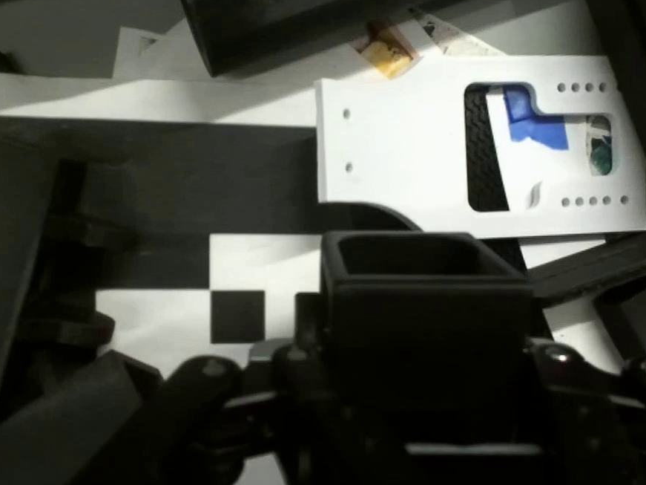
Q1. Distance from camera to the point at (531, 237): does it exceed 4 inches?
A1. Yes

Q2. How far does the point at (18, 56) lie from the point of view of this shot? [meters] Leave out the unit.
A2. 0.193

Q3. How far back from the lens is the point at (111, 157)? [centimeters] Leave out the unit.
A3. 19.7

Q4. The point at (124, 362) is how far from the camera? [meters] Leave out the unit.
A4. 0.175

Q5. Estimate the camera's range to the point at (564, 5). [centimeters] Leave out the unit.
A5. 22.5

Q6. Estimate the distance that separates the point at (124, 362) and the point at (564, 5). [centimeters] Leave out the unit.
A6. 21.6

